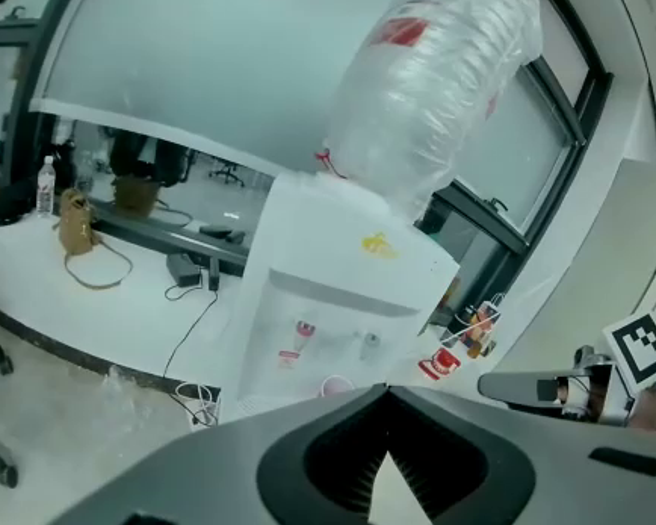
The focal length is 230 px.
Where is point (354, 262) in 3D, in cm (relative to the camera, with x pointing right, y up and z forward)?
(3.3, 0.0, 29.1)

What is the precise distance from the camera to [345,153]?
0.333m

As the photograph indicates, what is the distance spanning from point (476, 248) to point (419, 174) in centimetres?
141.5

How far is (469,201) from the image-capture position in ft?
3.012

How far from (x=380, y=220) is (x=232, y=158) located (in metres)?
0.742

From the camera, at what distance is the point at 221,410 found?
0.386 m

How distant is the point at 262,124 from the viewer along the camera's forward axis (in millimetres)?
760

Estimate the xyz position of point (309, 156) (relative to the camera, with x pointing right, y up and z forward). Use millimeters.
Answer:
(-80, 391, 830)

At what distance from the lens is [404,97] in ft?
0.833

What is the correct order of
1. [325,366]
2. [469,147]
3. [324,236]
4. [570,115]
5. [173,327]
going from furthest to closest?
[570,115] > [173,327] > [325,366] > [469,147] > [324,236]

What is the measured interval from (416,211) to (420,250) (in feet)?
0.232

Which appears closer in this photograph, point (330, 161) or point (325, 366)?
point (330, 161)

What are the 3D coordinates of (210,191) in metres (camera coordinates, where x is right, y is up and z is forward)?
(-0.682, 0.407, 1.289)

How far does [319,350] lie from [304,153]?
0.707 meters

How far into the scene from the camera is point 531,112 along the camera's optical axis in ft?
2.606

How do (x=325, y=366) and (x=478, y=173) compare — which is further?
(x=478, y=173)

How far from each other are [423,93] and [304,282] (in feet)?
0.997

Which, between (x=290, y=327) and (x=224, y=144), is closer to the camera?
(x=290, y=327)

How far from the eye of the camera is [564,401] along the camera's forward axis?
113 mm

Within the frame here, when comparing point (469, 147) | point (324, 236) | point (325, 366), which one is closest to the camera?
point (324, 236)

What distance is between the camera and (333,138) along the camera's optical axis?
34.0 centimetres

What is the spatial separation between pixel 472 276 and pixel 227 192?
1.679 metres

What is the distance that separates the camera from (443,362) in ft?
2.253
